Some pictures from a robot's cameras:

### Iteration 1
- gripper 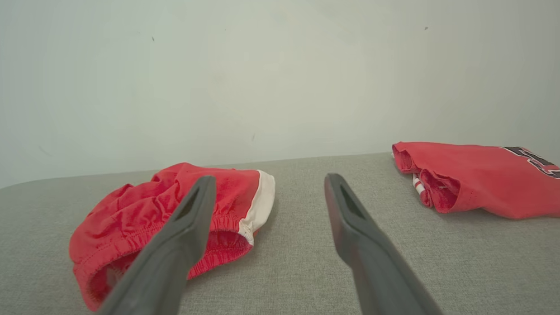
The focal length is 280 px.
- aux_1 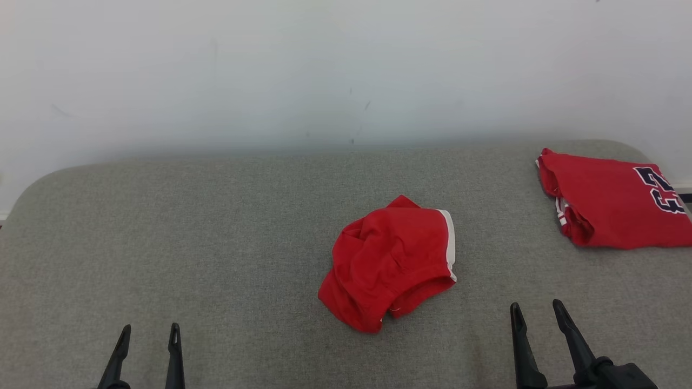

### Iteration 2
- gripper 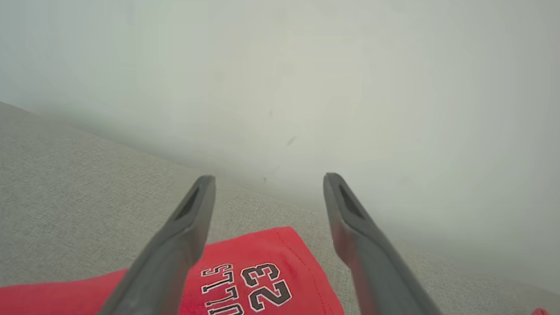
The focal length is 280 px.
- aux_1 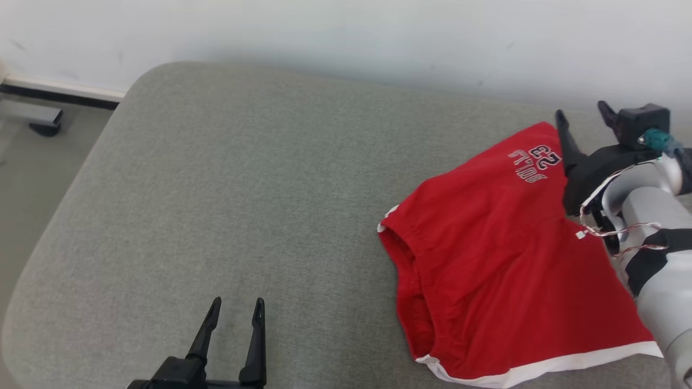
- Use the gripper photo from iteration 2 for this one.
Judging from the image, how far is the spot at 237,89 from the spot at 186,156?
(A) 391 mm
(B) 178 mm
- B
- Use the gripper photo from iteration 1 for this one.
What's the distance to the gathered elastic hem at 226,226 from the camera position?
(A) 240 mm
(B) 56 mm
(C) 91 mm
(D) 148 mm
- A
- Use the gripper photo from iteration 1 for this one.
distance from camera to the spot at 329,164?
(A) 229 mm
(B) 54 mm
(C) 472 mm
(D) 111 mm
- C
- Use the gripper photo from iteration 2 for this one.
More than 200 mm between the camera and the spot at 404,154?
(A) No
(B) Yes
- B
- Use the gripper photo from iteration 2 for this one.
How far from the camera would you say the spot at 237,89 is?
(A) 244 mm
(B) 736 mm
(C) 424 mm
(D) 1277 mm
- C
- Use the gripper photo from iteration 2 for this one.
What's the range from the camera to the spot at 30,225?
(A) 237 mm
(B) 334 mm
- A
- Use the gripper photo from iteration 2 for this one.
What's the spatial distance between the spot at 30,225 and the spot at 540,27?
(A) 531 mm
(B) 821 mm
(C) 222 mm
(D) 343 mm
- A
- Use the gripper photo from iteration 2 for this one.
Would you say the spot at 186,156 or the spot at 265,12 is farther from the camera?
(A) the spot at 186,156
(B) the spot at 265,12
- A
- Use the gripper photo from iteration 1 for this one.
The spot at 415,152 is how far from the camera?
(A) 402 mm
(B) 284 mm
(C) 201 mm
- A
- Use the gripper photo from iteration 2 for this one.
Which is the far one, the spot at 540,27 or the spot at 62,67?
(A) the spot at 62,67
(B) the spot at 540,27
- A
